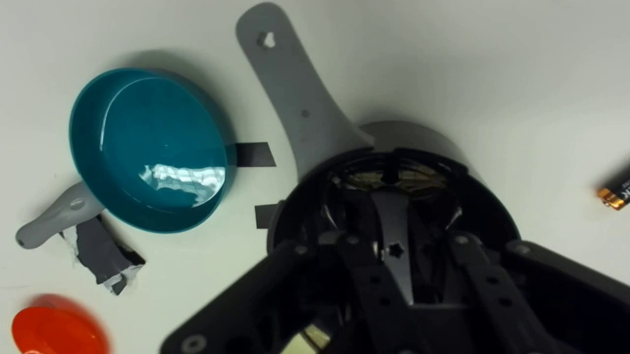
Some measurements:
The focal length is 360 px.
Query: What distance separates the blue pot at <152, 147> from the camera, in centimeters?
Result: The blue pot at <152, 147> sits about 26.2 centimeters away.
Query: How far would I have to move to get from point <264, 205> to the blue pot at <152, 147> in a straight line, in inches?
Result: My estimate is 3.6 inches.
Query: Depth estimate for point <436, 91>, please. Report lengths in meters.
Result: I'd estimate 0.215 meters.
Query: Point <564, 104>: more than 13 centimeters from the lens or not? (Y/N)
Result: Y
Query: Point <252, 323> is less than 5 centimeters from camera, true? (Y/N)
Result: N
